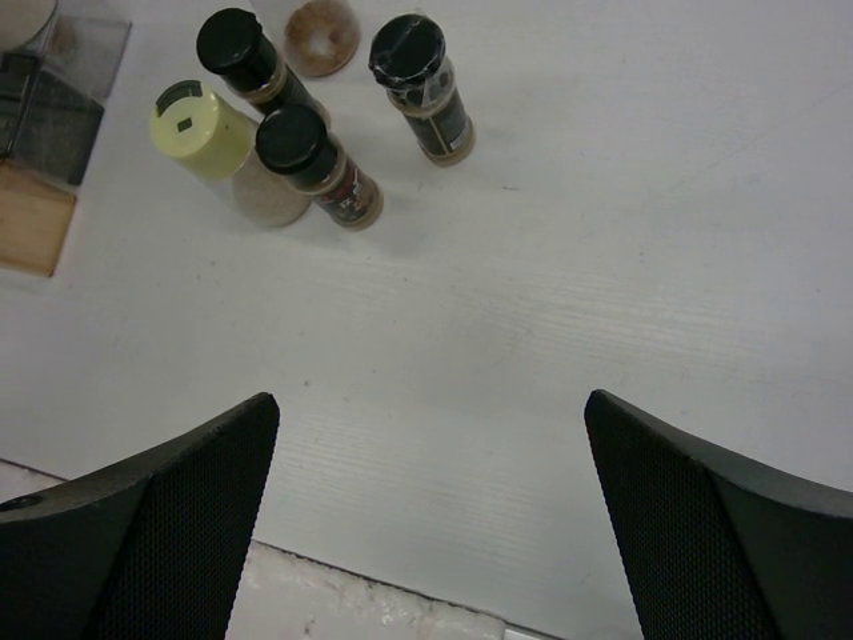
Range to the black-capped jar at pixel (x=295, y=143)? 27.3 cm.
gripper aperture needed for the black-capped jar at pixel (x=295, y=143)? 3.5 cm.
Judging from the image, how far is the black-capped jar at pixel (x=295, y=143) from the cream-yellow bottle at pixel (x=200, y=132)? 5.9 cm.
